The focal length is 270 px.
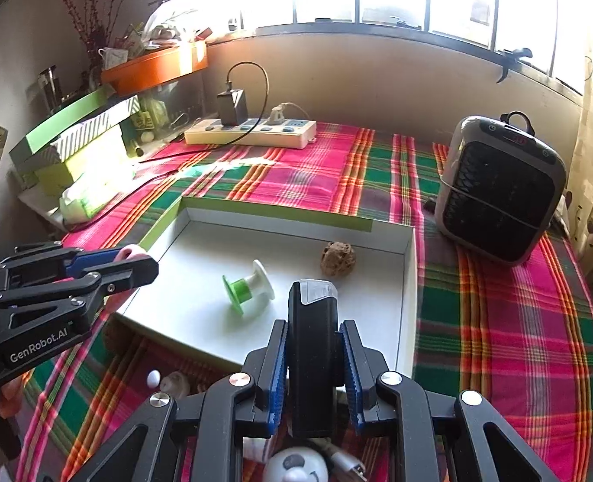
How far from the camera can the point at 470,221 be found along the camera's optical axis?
0.211 m

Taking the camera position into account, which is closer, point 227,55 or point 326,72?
point 326,72

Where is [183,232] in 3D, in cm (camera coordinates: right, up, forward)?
(-12.6, 1.1, 27.8)

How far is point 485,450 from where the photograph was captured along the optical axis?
3.7 cm

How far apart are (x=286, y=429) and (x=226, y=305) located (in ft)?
0.359

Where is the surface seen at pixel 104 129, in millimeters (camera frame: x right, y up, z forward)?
(-366, 218, 376)

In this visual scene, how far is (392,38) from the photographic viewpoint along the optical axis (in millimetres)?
386

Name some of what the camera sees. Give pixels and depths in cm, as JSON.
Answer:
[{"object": "black block", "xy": [314, 352], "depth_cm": 9.5}]

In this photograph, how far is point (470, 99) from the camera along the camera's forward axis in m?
0.389

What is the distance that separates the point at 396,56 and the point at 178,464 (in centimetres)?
60.2

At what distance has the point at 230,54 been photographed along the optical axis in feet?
1.716

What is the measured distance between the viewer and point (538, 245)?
239mm

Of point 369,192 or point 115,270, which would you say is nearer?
point 115,270

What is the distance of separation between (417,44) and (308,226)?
0.447 metres

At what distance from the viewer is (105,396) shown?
0.149m

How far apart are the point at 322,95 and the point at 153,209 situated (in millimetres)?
422

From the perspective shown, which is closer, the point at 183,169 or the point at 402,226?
the point at 402,226

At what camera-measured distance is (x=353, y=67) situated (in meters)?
0.458
